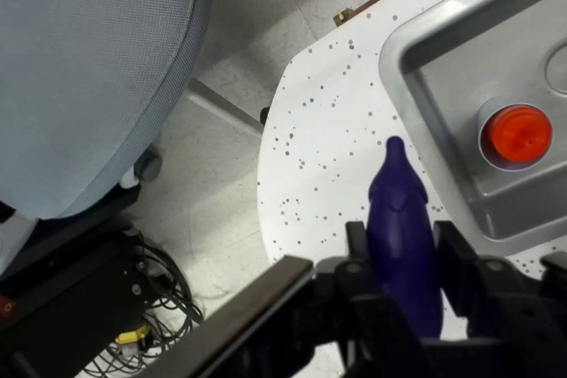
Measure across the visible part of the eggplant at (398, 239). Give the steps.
True span ~ 2.4 cm
Endpoints: (367, 244), (432, 234)
Span in the image = sqrt((432 - 367)**2 + (244 - 234)**2) = 66 px
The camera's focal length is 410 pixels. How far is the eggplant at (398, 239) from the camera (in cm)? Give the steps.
Distance from the camera = focal length * true span / span in the image = 410 * 2.4 / 66 = 14.9 cm
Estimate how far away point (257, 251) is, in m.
1.007
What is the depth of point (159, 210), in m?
1.031
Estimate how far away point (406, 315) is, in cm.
9.9
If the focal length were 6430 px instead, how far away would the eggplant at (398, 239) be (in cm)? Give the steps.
Distance from the camera = focal length * true span / span in the image = 6430 * 2.4 / 66 = 233.8 cm
